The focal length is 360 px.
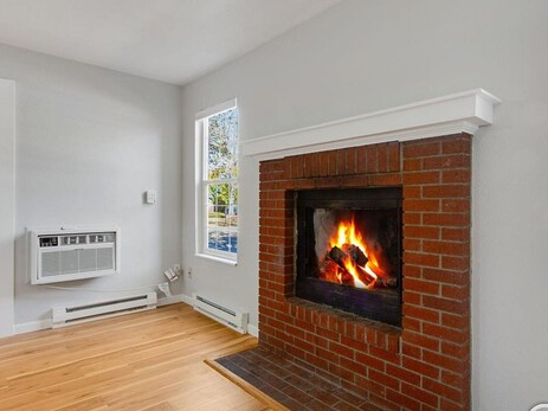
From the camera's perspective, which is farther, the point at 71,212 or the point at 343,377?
the point at 71,212

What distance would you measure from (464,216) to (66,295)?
11.8 feet

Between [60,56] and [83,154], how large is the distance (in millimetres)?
922

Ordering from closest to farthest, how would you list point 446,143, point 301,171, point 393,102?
point 446,143
point 393,102
point 301,171

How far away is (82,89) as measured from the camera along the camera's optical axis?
146 inches

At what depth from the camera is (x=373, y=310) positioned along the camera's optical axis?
2227mm

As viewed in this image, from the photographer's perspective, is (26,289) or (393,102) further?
(26,289)

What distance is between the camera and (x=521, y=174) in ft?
5.33

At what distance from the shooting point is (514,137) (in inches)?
64.9

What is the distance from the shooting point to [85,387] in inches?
93.4

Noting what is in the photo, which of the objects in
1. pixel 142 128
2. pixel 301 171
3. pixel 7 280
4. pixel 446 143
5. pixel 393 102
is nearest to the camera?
pixel 446 143

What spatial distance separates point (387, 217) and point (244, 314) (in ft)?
5.55

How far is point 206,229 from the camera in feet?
13.3

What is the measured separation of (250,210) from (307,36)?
147cm

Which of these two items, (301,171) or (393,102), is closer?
(393,102)

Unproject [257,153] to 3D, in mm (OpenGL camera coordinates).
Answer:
(-124, 404, -2847)

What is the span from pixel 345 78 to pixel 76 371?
276 cm

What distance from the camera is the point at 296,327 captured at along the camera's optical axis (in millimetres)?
2591

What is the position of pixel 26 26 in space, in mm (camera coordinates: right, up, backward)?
(-1932, 1400, -2976)

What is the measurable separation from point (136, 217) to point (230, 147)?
133 centimetres

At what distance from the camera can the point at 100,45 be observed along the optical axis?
3.29 m

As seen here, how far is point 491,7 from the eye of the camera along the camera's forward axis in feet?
5.69

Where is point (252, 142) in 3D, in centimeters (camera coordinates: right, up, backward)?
(-16, 49, -287)
